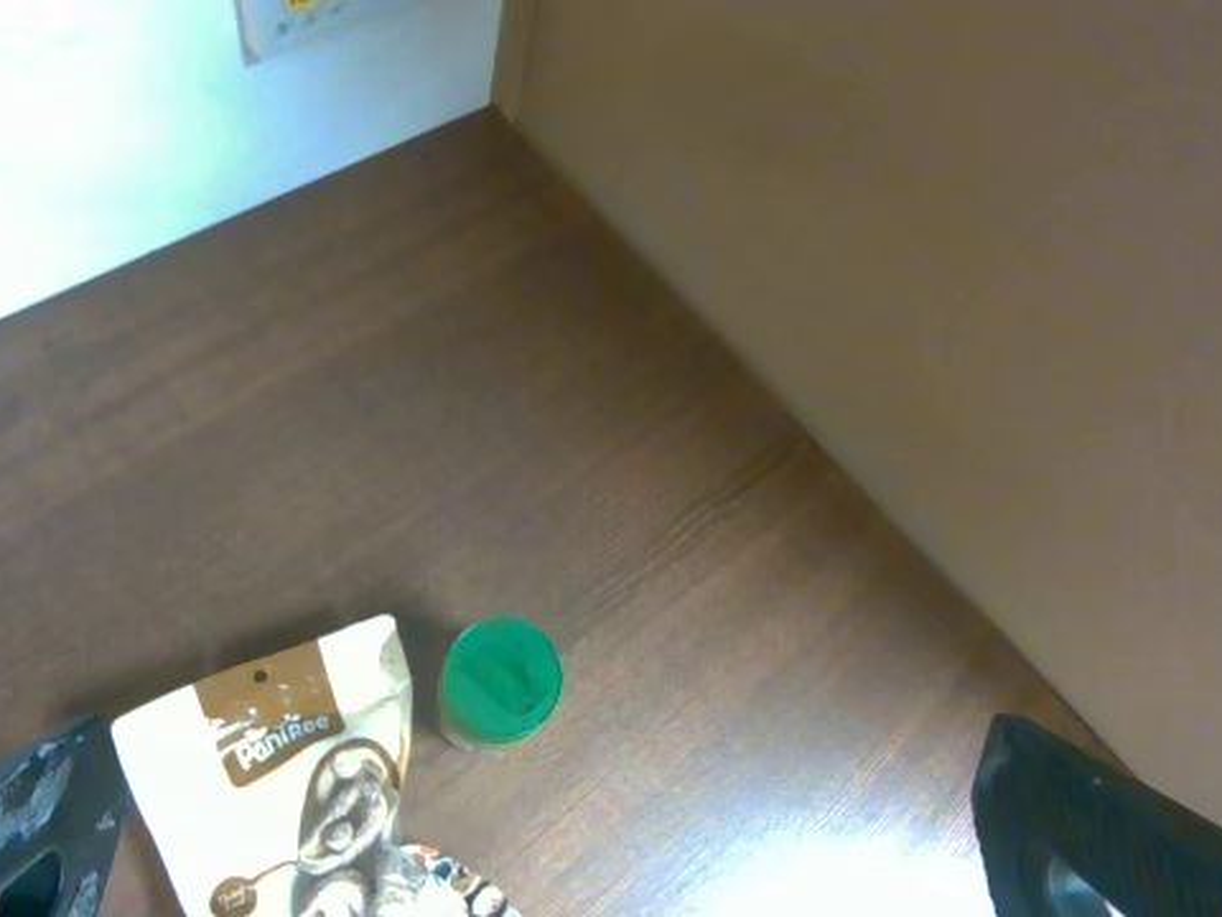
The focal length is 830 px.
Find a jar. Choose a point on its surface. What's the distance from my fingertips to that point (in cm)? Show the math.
Where the fingertips would meet: at (553, 759), depth ≈ 9.5 cm
Jar: at (502, 681), depth ≈ 44.9 cm
Ahead = object depth - fingertip depth = 44.9 - 9.5 = 35.4 cm
Right of the fingertips ≈ -2.8 cm
Down from the fingertips ≈ 8.7 cm
Straight-line distance = √(ahead² + right² + down²) = √(35.4² + (-2.8)² + 8.7²) = 36.6 cm
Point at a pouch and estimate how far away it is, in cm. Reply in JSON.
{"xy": [299, 750], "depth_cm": 46.3}
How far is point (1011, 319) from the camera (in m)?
0.488
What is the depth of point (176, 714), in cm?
43.8
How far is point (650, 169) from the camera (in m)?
0.657
